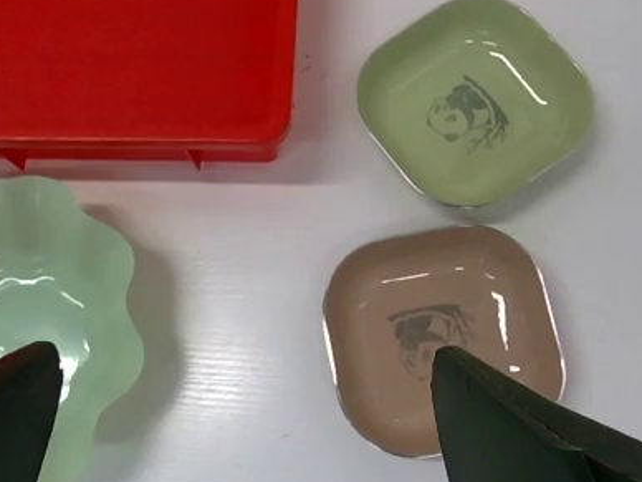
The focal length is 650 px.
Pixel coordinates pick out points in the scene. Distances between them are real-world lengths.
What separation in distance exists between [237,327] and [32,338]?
0.16 meters

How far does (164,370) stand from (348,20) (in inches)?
12.11

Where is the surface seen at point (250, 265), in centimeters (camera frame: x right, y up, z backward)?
(-5.2, -1.9, -47.8)

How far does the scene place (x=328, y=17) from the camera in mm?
531

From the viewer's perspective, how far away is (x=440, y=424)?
0.14 metres

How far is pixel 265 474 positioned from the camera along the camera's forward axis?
43.7 centimetres

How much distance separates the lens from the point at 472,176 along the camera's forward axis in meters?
0.49

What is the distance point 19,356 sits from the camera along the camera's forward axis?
0.410 feet

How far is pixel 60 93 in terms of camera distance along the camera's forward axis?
0.52 metres

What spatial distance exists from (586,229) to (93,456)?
38.5 centimetres

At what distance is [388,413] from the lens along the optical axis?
438 millimetres

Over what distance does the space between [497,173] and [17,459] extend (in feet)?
1.39

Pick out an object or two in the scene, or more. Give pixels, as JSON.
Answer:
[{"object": "tan dish", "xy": [444, 335]}]

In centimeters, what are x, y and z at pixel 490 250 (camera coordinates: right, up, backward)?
(11.5, -0.7, -45.4)

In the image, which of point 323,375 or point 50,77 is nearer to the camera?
point 323,375

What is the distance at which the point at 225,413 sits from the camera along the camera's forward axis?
449mm

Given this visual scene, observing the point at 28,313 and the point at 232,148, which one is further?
the point at 28,313

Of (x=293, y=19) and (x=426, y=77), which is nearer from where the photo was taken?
(x=293, y=19)
